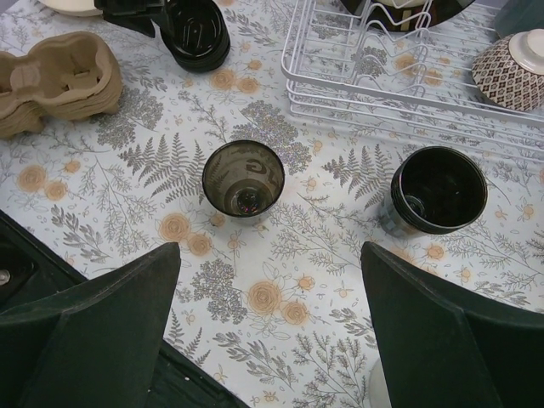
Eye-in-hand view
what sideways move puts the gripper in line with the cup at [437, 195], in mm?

Approximately 195 mm to the right.

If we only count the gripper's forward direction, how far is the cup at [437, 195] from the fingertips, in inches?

Roughly 7.2 in ahead of the tips.

